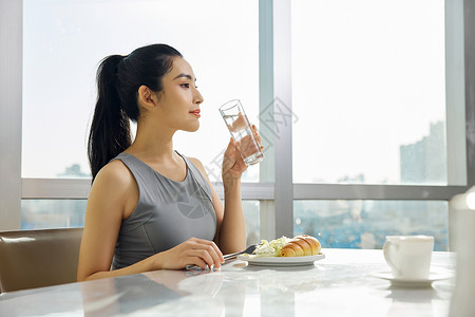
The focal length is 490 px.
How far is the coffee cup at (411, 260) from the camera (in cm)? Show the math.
Edge pixels: (383, 250), (433, 250)
Actual size ≈ 7.8 cm
Size in the image = 433 - 383 = 50 px
Depth = focal length · actual size / size in the image = 490 · 7.8 / 50 = 76.4 cm
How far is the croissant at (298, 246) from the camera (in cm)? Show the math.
Edge pixels: (281, 249), (321, 247)
Actual size ≈ 8.9 cm
Size in the image = √((321 - 281)² + (249 - 247)²) = 40 px
Depth = focal length · actual size / size in the image = 490 · 8.9 / 40 = 109.0 cm
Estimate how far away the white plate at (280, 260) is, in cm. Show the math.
Edge pixels: (236, 259), (325, 257)
Actual size ≈ 18.8 cm
Size in the image = √((325 - 236)² + (259 - 257)²) = 89 px
Depth = focal length · actual size / size in the image = 490 · 18.8 / 89 = 103.5 cm
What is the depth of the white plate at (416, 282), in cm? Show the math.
Edge pixels: (371, 275), (452, 276)
Actual size ≈ 12.5 cm
Size in the image = √((452 - 371)² + (276 - 275)²) = 81 px
Depth = focal length · actual size / size in the image = 490 · 12.5 / 81 = 75.6 cm
